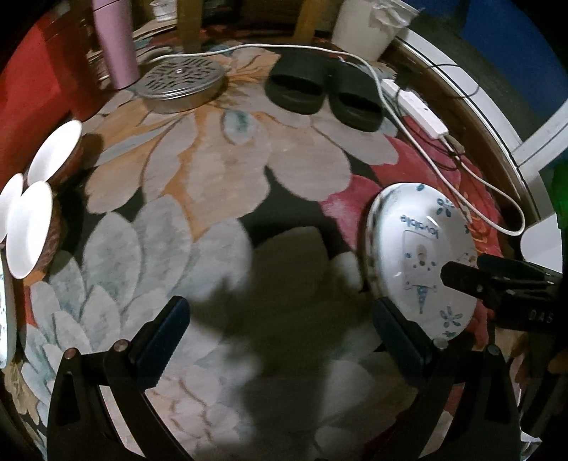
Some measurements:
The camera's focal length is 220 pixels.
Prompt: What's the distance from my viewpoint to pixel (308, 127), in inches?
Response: approximately 11.0 in

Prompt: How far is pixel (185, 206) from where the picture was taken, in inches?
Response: approximately 8.1 in

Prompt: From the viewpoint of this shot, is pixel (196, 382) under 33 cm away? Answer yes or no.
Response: yes

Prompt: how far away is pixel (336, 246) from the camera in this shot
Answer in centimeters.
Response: approximately 22.3 cm

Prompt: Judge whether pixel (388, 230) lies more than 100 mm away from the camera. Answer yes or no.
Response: yes

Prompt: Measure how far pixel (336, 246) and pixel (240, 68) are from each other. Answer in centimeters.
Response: approximately 35.8 cm

